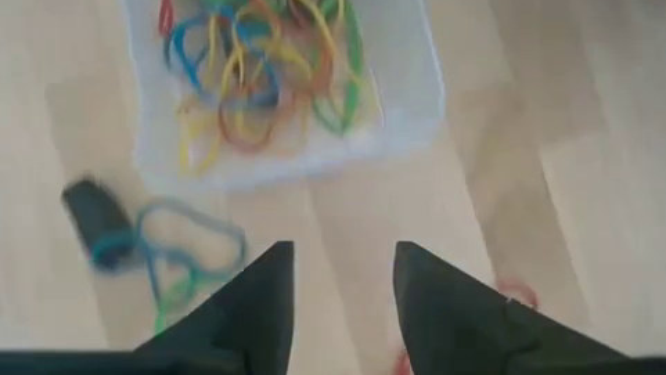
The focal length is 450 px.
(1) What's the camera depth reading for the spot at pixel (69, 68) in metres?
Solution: About 0.267 m
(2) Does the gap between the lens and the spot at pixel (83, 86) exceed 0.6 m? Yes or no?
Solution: No
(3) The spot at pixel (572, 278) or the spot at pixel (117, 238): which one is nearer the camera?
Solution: The spot at pixel (117, 238)
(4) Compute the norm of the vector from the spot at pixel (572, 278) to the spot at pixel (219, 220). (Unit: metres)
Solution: About 0.215 m
